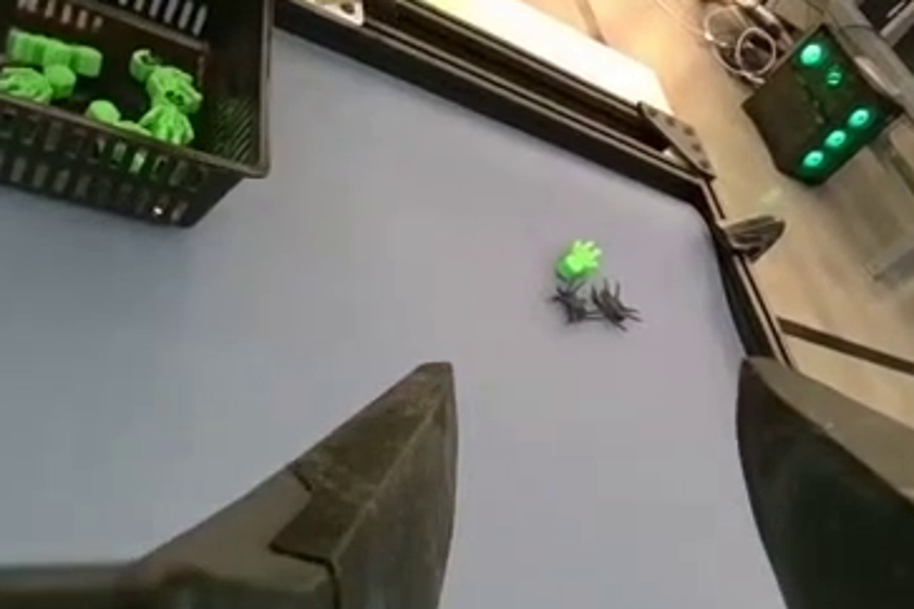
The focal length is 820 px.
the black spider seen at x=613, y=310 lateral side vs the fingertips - right
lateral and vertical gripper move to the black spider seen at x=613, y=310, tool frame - right by 2 inches; down by 5 inches
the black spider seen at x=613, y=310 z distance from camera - 18 inches
